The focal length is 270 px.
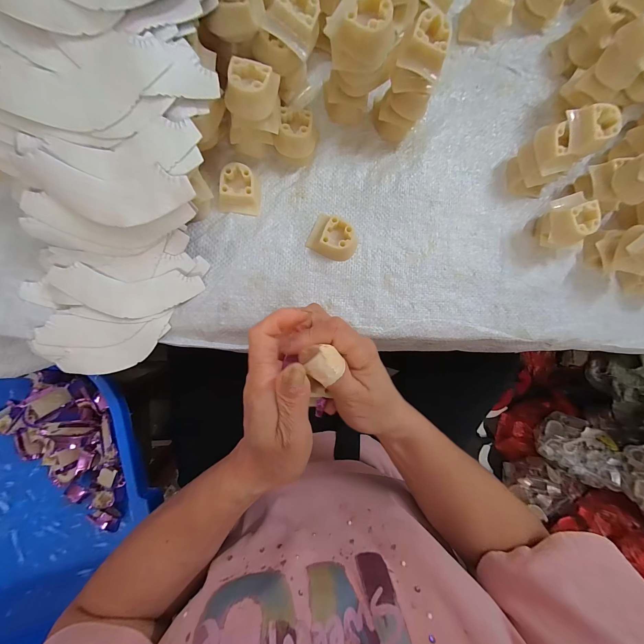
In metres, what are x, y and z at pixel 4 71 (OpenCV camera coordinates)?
(-0.198, -0.156, 0.169)

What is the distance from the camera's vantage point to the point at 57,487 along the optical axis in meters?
0.444

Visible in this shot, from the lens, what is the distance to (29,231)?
20.7 centimetres

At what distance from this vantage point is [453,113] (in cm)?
29.3

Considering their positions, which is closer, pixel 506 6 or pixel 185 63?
pixel 185 63

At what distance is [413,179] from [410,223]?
0.154ft

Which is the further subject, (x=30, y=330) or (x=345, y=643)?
(x=30, y=330)

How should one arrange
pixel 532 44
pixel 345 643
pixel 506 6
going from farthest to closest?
pixel 532 44
pixel 506 6
pixel 345 643

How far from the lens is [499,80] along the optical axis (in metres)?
0.302

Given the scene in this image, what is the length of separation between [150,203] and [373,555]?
1.020 feet

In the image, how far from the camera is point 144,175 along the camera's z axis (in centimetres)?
19.1

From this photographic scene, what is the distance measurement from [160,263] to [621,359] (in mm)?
1109

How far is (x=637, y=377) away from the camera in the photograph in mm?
739

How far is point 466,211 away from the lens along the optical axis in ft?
0.955

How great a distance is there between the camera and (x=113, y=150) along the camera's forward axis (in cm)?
18.8

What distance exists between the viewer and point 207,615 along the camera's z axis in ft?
0.548

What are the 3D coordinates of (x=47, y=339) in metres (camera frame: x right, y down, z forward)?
(-0.236, 0.015, 0.233)

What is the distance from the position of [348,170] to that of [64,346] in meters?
0.309

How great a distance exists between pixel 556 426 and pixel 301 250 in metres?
1.089

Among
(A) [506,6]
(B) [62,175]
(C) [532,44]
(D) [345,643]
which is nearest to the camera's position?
(D) [345,643]

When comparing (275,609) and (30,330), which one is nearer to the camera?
(275,609)

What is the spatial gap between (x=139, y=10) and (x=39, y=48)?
0.215ft

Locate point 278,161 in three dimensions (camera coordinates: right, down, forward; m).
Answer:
(-0.043, -0.160, 0.269)
